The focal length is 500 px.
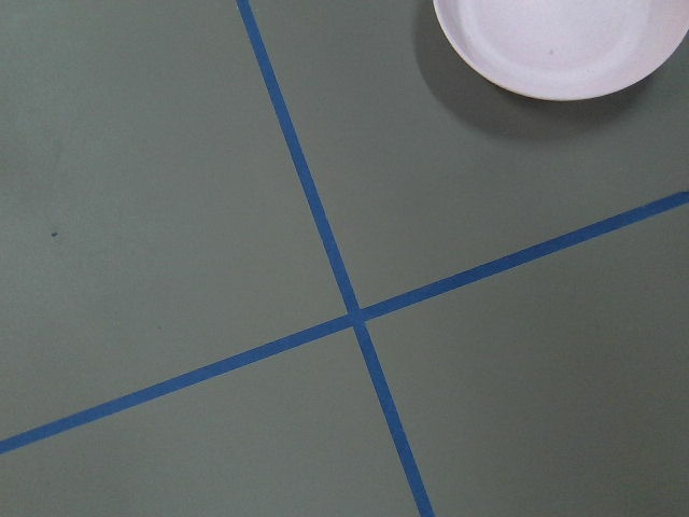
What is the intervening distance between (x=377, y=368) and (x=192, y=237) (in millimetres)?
182

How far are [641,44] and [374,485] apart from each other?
396mm

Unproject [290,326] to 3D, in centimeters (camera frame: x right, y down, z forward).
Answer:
(-4.3, 5.2, 39.1)

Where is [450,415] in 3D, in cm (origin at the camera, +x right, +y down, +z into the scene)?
(7.9, 11.5, 37.2)

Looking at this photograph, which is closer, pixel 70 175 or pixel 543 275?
pixel 543 275

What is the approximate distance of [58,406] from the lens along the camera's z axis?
1.308ft

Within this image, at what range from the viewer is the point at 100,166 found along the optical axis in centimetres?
42.2

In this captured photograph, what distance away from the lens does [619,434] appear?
360 mm

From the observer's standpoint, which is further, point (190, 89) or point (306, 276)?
point (190, 89)

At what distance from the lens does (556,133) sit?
0.391 meters

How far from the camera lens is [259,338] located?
39.1 cm

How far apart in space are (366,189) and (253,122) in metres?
0.111

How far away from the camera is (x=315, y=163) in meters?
0.406

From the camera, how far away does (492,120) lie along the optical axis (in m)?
0.397

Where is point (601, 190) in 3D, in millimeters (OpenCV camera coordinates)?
(197, -54, 383)

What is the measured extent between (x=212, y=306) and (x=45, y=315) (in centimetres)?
14.1

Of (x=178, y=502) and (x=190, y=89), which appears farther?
(x=190, y=89)

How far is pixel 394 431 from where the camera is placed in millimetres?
374

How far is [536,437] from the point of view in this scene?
365mm

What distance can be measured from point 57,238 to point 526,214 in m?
0.382
